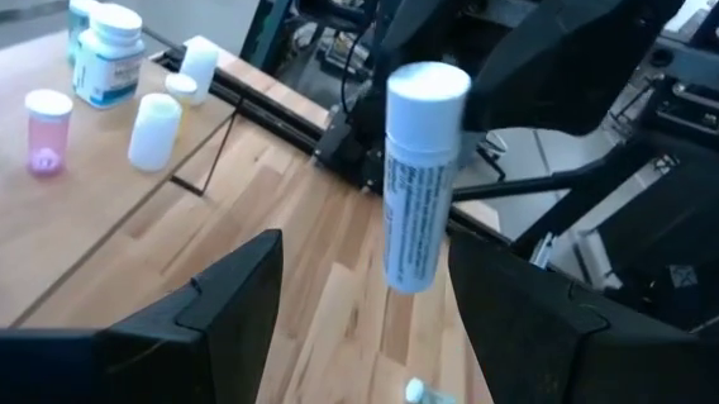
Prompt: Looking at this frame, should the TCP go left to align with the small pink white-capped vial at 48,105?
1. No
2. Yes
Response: 2

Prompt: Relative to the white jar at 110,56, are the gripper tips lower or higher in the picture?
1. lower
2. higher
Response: 1

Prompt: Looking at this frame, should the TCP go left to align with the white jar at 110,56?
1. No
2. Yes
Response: 2

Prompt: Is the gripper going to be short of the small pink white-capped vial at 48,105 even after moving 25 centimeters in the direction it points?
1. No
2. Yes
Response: 1

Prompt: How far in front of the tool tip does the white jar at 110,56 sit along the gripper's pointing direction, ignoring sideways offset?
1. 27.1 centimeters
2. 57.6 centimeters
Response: 1

